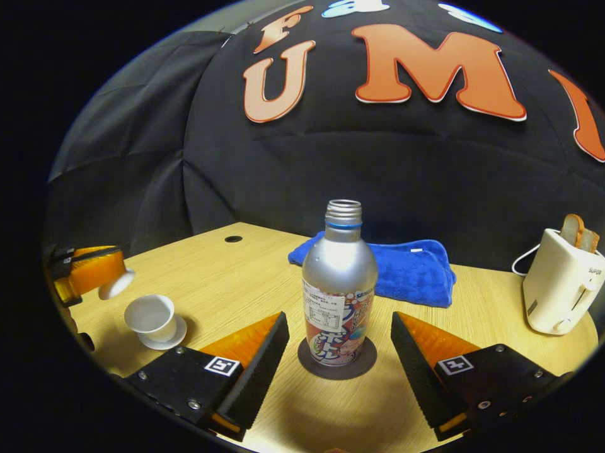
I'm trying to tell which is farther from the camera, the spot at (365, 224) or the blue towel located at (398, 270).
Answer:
spot at (365, 224)
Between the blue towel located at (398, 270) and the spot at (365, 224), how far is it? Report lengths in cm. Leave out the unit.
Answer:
15.1
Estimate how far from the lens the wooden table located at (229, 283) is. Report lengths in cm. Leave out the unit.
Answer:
34.0
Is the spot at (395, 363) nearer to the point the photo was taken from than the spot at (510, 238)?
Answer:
Yes
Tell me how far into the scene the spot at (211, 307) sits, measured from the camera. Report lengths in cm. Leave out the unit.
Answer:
26.9
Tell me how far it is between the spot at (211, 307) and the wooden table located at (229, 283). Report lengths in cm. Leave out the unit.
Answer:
7.6
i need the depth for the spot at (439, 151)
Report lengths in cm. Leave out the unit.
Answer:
27.8
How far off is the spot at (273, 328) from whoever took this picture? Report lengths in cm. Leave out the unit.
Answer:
11.9
